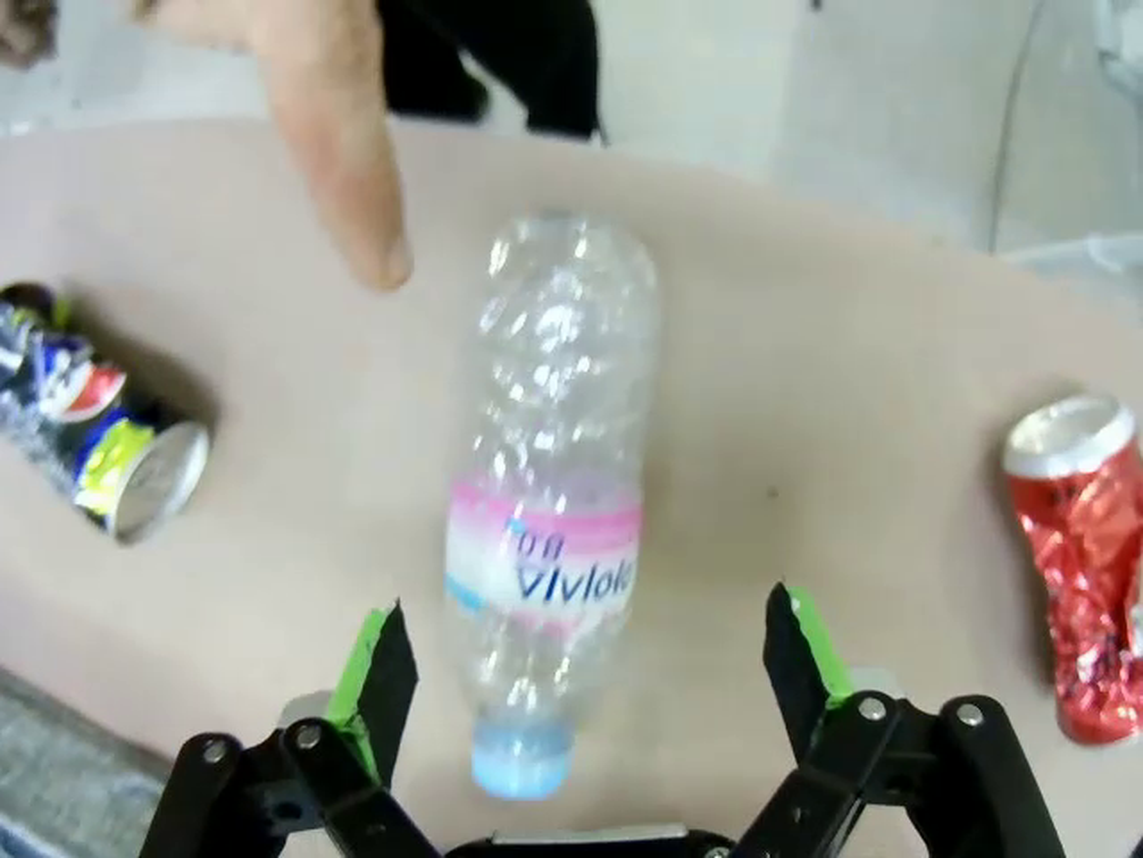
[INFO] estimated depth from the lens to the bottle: 157 mm
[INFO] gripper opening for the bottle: 51 mm
